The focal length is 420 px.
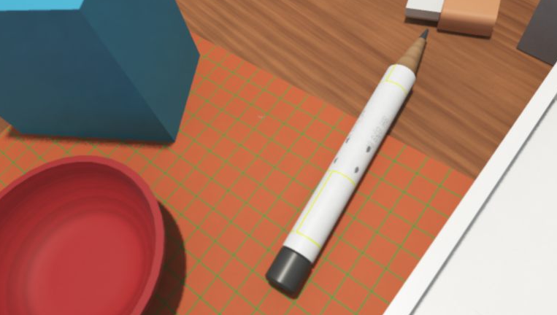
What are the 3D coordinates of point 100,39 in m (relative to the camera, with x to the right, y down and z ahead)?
(-0.060, -0.039, 0.140)

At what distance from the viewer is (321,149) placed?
7.42 inches

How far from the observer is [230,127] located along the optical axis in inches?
7.91

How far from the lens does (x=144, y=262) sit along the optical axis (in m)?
0.169

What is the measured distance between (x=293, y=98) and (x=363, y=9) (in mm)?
67

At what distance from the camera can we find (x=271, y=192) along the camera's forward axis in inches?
7.18

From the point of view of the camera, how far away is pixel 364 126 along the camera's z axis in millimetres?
176

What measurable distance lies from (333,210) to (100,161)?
0.312ft

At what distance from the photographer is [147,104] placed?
174 mm

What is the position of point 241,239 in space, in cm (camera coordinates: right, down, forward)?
(-1.5, 3.4, 17.4)

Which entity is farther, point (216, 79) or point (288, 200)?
point (216, 79)

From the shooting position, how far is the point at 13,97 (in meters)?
0.184

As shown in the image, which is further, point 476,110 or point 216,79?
point 216,79

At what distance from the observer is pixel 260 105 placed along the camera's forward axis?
0.670ft

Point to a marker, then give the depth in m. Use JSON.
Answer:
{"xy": [344, 173], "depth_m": 0.167}

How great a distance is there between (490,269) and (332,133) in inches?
3.20

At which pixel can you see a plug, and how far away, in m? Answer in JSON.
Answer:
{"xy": [455, 9], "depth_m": 0.200}

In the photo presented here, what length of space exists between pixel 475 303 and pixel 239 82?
14.0cm

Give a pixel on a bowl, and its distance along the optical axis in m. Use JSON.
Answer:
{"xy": [63, 251], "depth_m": 0.179}

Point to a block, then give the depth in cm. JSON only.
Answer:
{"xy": [77, 55], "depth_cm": 15.0}
